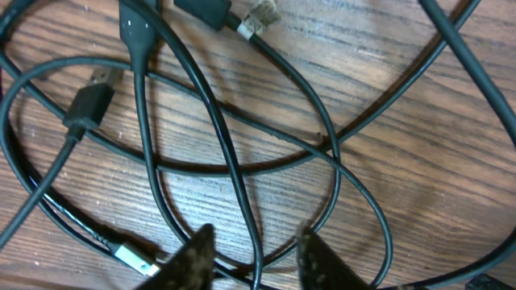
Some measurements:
Operator: What's the distance between the gripper's fingertips and the black USB plug at 90,104, in inches?
Robot: 3.2 inches
